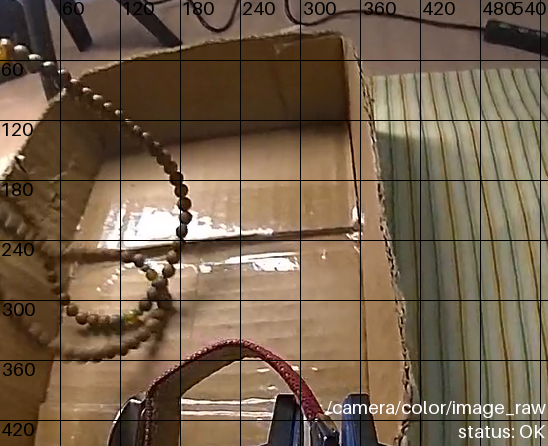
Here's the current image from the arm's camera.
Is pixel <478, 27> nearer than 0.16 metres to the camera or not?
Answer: No.
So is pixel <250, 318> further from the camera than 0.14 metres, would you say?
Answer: Yes.
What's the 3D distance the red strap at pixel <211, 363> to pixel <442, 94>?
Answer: About 0.221 metres.
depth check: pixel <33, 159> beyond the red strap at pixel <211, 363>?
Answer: Yes.
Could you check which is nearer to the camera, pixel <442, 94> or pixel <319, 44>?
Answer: Pixel <319, 44>.
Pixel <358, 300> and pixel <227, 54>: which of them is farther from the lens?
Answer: Pixel <227, 54>.
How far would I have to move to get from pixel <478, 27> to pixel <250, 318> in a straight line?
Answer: About 0.273 metres.
